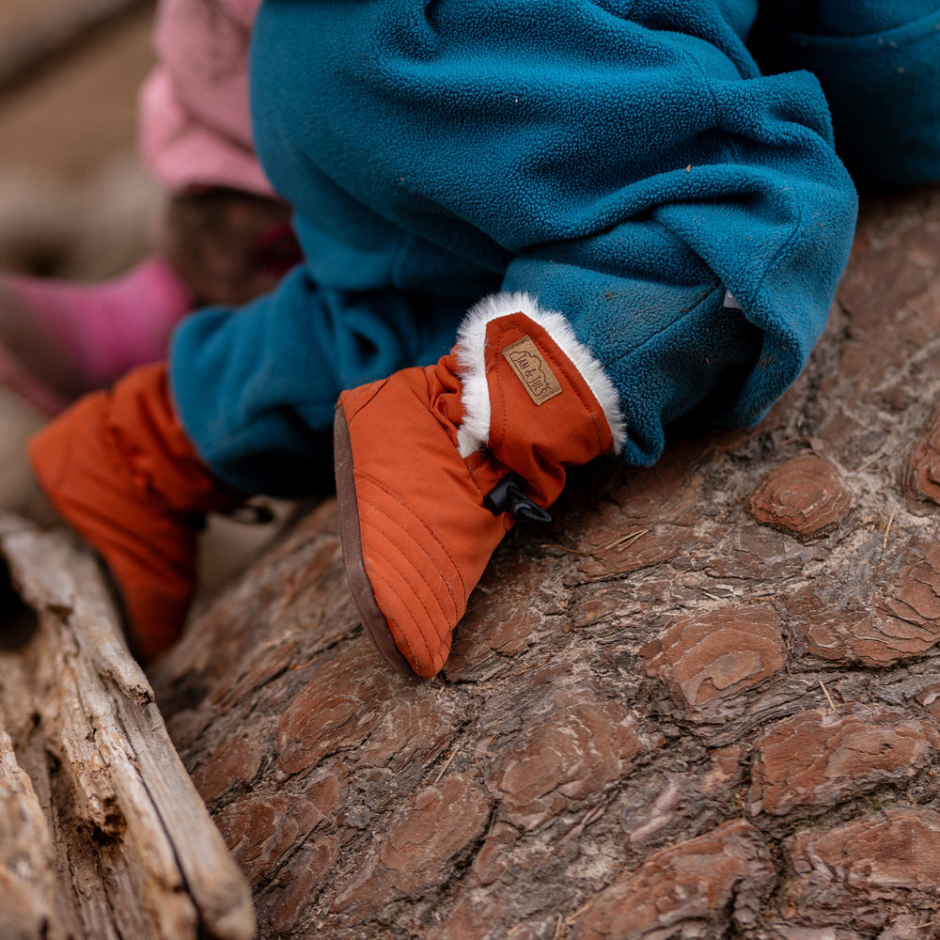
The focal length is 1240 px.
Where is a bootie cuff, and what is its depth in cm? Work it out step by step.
Pixel: (477, 368)
Edge pixels: (454, 351), (616, 388)
Span in pixels = √((616 − 454)² + (388 − 351)²) = 166 px
Actual span ≈ 8.3 cm
Depth = focal length × actual span / span in pixels = 1240 × 8.3 / 166 = 62.0 cm
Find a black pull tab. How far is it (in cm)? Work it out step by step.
Pixel: (514, 501)
Edge pixels: (491, 490), (551, 520)
Span in pixels = √((551 − 491)² + (520 − 490)²) = 67 px
Actual span ≈ 3.4 cm
Depth = focal length × actual span / span in pixels = 1240 × 3.4 / 67 = 62.9 cm
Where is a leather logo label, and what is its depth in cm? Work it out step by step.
Pixel: (532, 370)
Edge pixels: (514, 342), (551, 398)
Span in pixels = √((551 − 514)² + (398 − 342)²) = 67 px
Actual span ≈ 3.3 cm
Depth = focal length × actual span / span in pixels = 1240 × 3.3 / 67 = 61.1 cm
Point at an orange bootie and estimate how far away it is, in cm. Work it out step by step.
Pixel: (459, 466)
Edge pixels: (363, 621), (557, 314)
Span in pixels = √((557 − 363)² + (621 − 314)²) = 363 px
Actual span ≈ 17.9 cm
Depth = focal length × actual span / span in pixels = 1240 × 17.9 / 363 = 61.1 cm
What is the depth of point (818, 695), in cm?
59.0
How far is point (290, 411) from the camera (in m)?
0.77
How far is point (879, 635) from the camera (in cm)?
60.2
